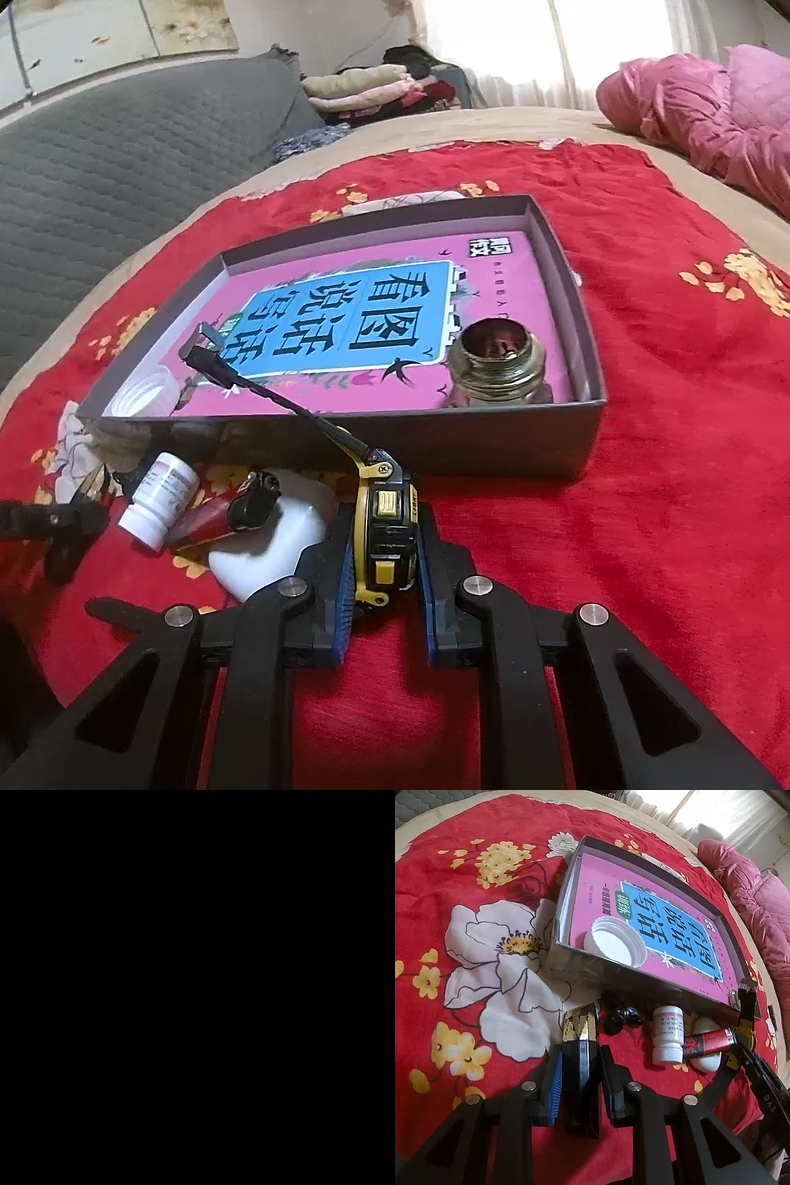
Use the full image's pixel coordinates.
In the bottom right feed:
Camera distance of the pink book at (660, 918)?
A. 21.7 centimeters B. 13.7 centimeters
A. 21.7 centimeters

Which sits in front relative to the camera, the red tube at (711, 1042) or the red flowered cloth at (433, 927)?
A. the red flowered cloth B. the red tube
A. the red flowered cloth

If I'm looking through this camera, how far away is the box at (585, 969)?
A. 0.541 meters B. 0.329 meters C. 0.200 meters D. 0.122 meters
D. 0.122 meters

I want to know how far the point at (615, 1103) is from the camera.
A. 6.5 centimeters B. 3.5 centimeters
A. 6.5 centimeters

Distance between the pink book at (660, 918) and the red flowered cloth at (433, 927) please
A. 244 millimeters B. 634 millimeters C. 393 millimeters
A. 244 millimeters

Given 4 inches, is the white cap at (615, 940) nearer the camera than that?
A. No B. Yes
A. No

